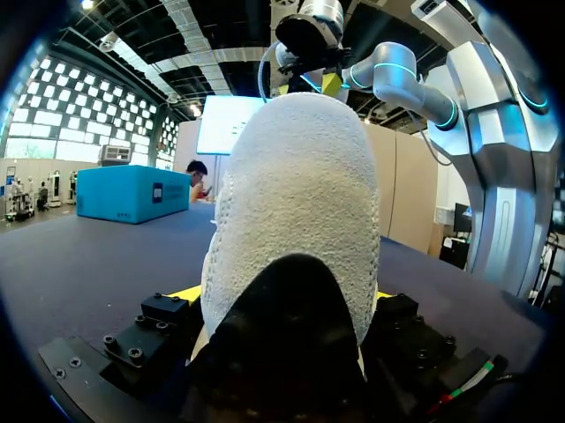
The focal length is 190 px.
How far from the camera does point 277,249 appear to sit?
5.7cm

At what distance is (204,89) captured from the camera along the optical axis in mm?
4197

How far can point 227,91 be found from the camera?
4190 millimetres

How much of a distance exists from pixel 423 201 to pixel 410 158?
66.0 cm

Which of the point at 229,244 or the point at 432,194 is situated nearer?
the point at 229,244

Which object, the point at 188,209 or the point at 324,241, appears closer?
the point at 324,241

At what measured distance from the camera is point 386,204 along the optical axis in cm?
221.4

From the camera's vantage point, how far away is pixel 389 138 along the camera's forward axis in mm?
2063

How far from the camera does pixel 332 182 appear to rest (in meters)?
0.061

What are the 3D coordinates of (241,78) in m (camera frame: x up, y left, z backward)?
(3.561, 1.025, -3.812)

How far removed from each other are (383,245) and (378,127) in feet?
7.708

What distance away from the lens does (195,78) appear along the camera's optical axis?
11.935 ft

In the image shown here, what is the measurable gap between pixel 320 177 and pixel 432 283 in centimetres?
23.7

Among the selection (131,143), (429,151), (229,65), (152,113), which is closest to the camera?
(429,151)

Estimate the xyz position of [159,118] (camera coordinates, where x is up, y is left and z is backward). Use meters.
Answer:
(3.260, 4.062, -4.634)

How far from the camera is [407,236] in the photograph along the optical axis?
88.62 inches

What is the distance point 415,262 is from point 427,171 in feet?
9.075

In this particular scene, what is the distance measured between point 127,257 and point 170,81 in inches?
228.92

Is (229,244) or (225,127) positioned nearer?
(229,244)

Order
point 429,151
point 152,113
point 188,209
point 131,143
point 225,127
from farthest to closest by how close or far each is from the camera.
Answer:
point 152,113, point 131,143, point 429,151, point 225,127, point 188,209

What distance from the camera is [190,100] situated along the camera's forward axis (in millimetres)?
4509

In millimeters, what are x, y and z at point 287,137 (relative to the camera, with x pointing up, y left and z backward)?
(29, -2, -65)

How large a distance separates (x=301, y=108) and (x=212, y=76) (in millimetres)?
4957
